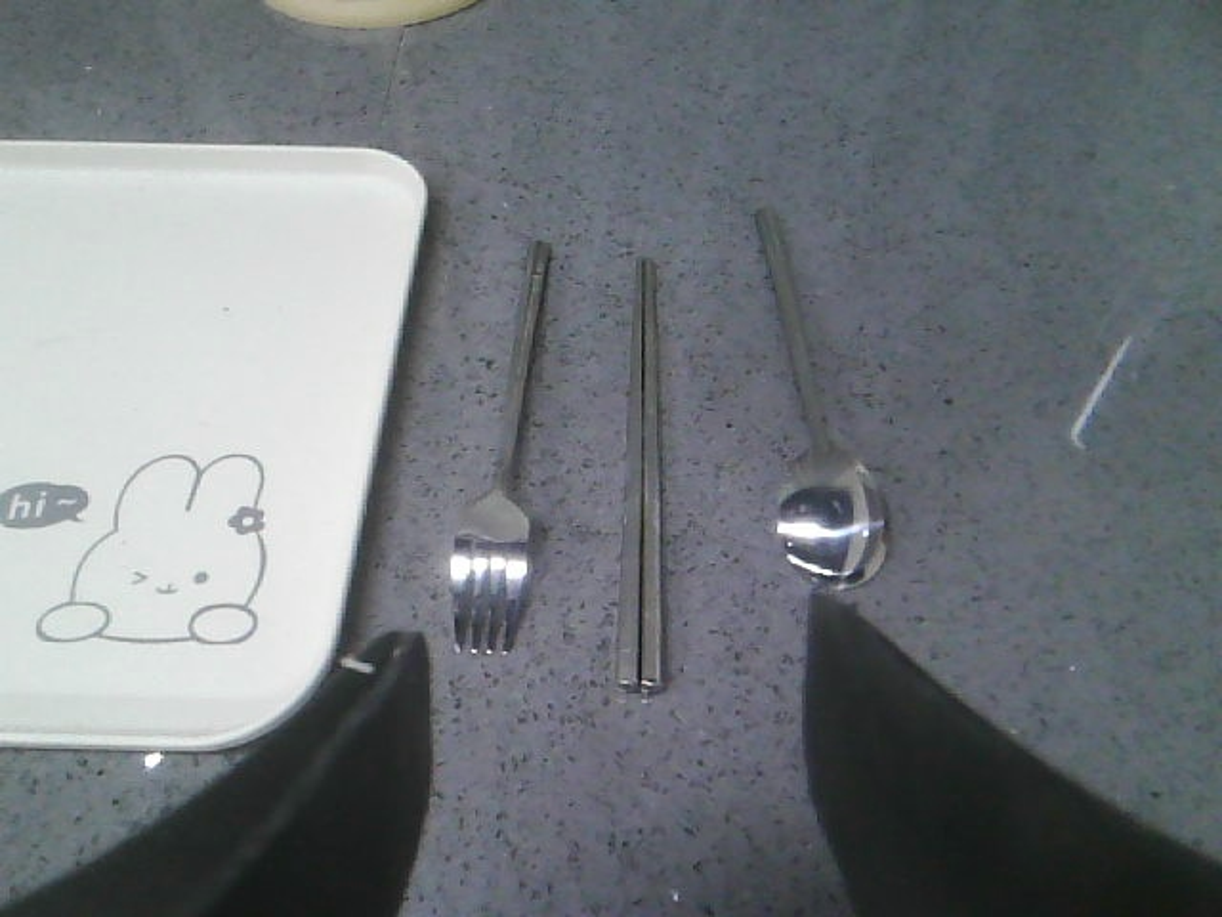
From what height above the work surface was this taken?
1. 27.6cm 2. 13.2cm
1
